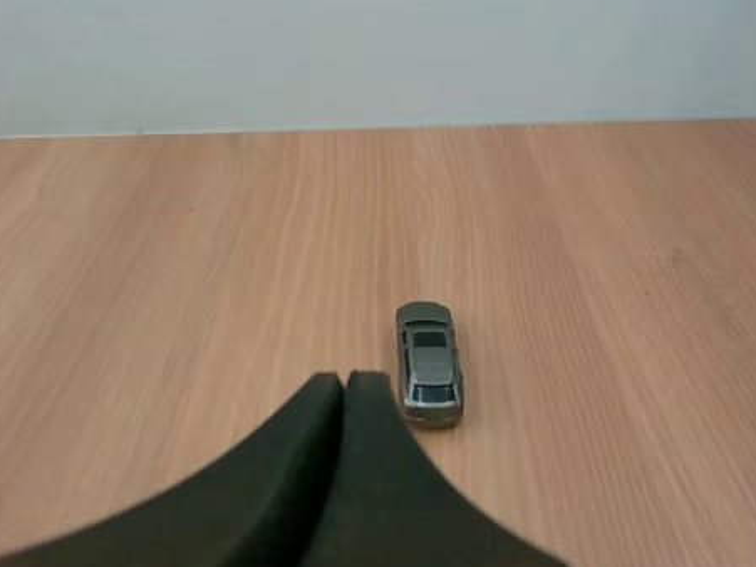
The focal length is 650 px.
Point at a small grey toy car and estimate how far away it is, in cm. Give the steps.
Pixel: (429, 373)
Opposite edges: (399, 365), (458, 362)
Span in the image = √((458 − 399)² + (365 − 362)²) = 59 px
Physical span ≈ 2.4 cm
Depth = focal length × physical span / span in the image = 650 × 2.4 / 59 = 26.4 cm
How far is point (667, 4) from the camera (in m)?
0.444
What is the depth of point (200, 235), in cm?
37.6
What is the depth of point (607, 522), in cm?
23.1
